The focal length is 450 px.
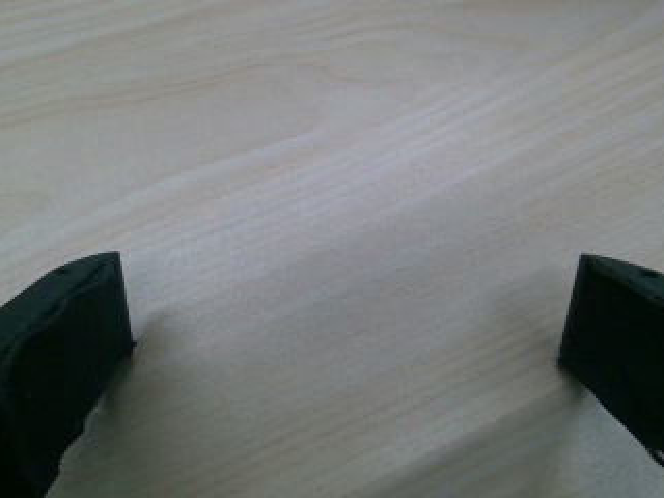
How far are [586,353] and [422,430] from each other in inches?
1.38

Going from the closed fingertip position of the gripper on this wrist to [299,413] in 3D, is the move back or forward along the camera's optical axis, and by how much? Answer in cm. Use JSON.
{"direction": "back", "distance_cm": 1.9}

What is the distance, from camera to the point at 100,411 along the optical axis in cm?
9.2

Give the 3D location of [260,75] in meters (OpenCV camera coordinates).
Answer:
(-0.022, -0.052, 0.135)

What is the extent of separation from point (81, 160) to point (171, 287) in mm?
47

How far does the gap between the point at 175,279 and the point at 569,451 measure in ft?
0.305

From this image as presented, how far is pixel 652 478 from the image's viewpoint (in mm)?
94

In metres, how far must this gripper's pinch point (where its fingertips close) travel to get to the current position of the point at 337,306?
0.010

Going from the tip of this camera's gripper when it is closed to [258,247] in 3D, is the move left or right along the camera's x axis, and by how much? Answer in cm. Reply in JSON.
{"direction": "left", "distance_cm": 2.1}

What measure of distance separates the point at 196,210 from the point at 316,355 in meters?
0.048

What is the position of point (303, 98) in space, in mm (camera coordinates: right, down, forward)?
(-8, -44, 132)

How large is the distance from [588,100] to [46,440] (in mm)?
156

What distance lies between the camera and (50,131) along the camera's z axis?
0.122m

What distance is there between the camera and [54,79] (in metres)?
0.130

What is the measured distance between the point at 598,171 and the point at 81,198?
139 mm

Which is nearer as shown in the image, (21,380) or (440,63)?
(21,380)

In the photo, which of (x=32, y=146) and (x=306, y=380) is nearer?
(x=306, y=380)

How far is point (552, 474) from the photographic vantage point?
0.306ft

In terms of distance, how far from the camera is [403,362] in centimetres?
10.1

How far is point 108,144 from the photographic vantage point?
12.1cm

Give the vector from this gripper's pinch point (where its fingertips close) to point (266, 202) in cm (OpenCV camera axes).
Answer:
(-2.0, -2.0, 0.2)

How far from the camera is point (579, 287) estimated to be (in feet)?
0.269

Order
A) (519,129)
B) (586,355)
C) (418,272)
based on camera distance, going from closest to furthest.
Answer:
(586,355), (418,272), (519,129)

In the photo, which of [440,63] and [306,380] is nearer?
[306,380]

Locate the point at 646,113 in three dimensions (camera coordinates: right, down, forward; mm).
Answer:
(92, -40, 137)

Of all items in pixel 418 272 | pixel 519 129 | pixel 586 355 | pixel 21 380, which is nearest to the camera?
pixel 21 380

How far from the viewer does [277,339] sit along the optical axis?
0.330 ft
